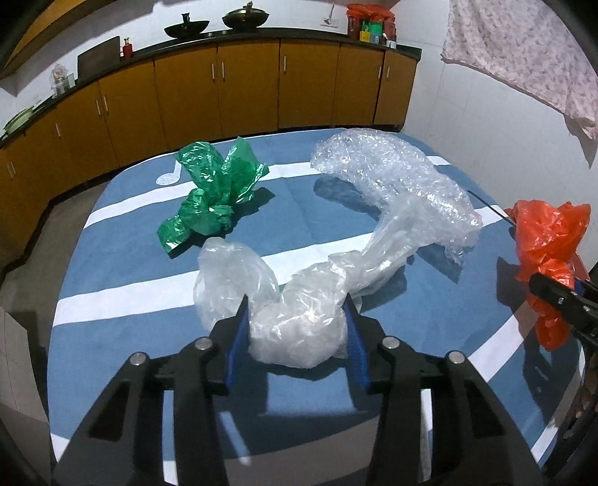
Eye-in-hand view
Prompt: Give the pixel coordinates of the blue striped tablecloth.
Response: <131, 262>

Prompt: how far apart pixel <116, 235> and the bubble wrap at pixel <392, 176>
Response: 271 millimetres

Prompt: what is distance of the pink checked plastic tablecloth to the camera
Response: no pink checked plastic tablecloth in this image

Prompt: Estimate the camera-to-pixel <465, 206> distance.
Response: 143 millimetres

